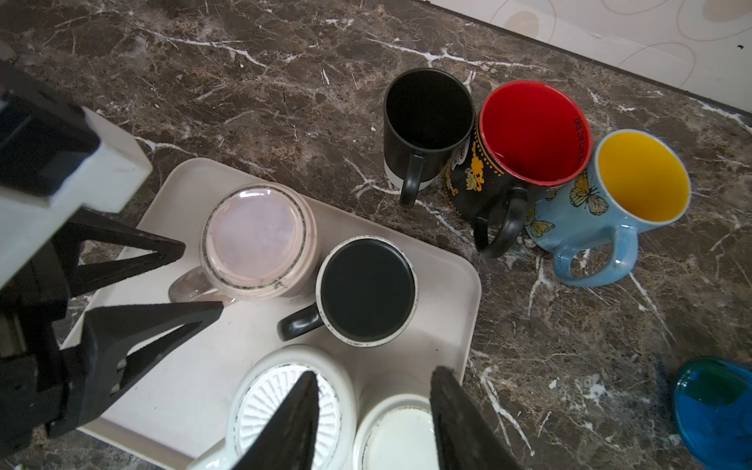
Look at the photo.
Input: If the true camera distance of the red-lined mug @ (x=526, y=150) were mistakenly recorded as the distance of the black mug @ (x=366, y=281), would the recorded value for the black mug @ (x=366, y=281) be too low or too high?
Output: too high
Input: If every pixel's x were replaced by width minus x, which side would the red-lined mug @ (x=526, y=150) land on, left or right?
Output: left
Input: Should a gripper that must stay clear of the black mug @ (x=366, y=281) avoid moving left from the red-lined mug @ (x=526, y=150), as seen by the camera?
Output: yes
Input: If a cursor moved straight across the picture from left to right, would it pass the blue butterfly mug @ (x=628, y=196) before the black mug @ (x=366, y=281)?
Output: no
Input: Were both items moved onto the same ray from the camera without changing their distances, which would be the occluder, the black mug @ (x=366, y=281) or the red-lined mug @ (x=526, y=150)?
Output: the black mug
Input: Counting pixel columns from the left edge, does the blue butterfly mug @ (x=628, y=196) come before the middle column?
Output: no
